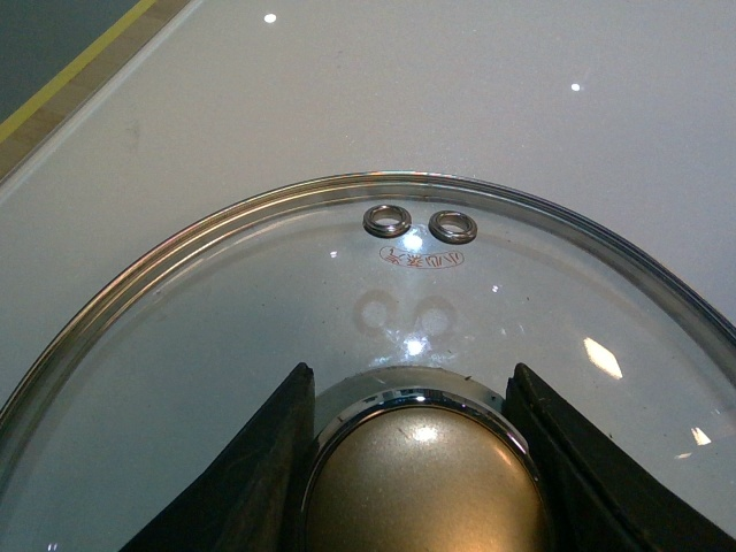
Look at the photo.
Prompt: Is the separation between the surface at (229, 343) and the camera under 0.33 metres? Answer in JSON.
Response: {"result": true}

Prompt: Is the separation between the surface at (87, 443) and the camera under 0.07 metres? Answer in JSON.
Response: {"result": false}

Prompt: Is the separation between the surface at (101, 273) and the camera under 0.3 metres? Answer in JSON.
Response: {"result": true}

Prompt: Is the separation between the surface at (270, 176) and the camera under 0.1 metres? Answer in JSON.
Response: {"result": false}

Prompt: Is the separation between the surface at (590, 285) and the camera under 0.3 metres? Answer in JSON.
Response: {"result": true}

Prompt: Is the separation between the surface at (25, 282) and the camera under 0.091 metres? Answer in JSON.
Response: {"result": false}

